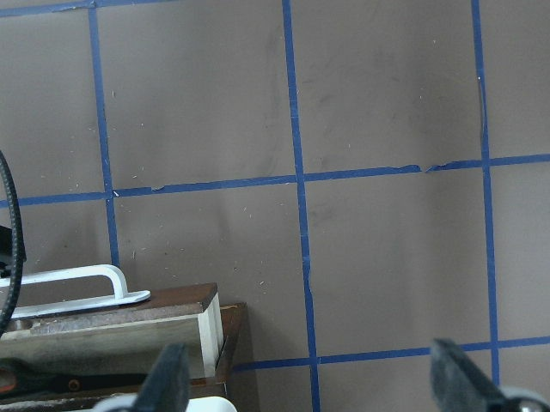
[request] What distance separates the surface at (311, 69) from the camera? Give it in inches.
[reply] ~19.8 in.
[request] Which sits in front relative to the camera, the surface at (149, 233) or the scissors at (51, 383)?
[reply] The scissors at (51, 383).
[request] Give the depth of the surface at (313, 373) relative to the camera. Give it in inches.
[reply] ~20.6 in.
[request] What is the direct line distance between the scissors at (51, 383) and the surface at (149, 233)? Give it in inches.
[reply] ~8.2 in.
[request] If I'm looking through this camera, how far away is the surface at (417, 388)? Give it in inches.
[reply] ~20.7 in.
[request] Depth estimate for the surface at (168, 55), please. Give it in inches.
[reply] ~19.7 in.
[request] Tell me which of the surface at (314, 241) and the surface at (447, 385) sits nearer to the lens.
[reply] The surface at (447, 385).
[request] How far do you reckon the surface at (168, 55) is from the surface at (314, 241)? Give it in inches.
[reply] ~11.8 in.
